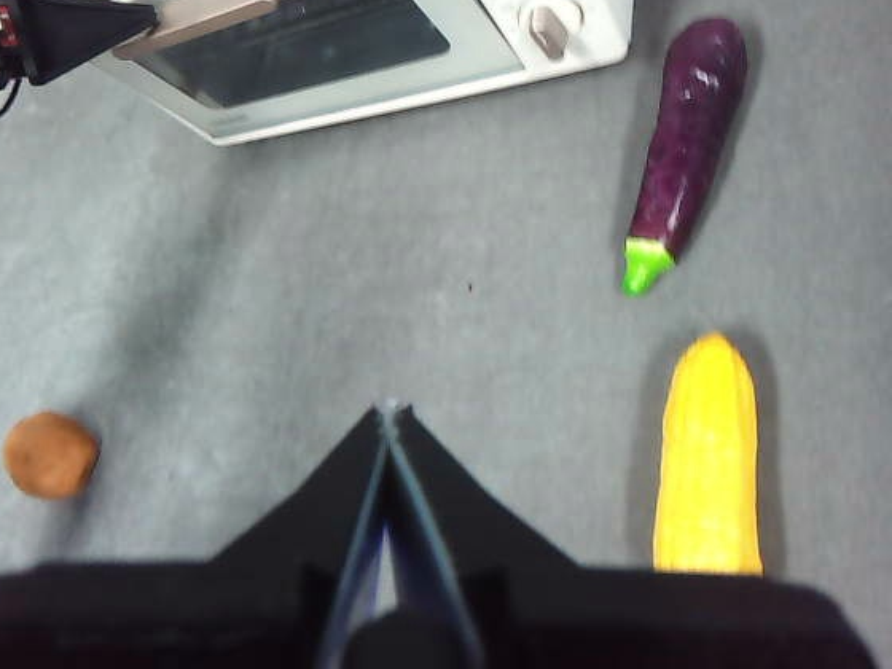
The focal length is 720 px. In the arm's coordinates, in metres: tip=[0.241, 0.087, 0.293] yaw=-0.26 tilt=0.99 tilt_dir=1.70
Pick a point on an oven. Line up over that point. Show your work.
Oven: at (352, 15)
Spot straight below the gripper: (683, 593)
Error right in the image ≈ -0.114 m
Error up in the image ≈ 0.326 m
Image right, in the arm's axes = (cos(yaw), sin(yaw)) = (cos(-0.26), sin(-0.26)) = (0.966, -0.257)
Image up, in the arm's axes = (-sin(yaw), cos(yaw)) = (0.257, 0.966)
Move = error right × image right + error up × image up = -0.114 × (0.966, -0.257) + 0.326 × (0.257, 0.966) = (-0.026, 0.344) m
Target = tip + move = (0.241, 0.087) + (-0.026, 0.344) = (0.215, 0.431) m
Length of the move = √((-0.026)² + 0.344²) = 0.345 m
Lined up before moving (within 0.02 m)? 0.345 ≥ 0.02, so no
